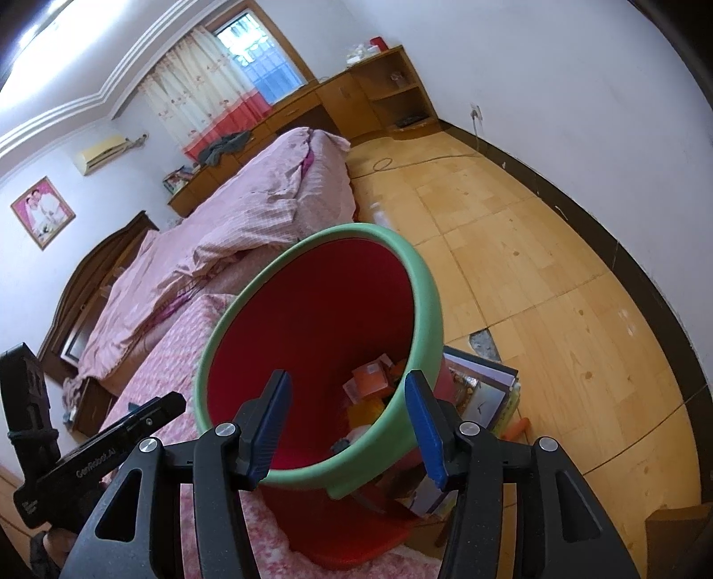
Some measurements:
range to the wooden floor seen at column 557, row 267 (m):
0.710
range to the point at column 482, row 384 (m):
0.350
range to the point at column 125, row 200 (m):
2.205
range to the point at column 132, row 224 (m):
2.194
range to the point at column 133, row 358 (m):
1.015
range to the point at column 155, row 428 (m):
0.144
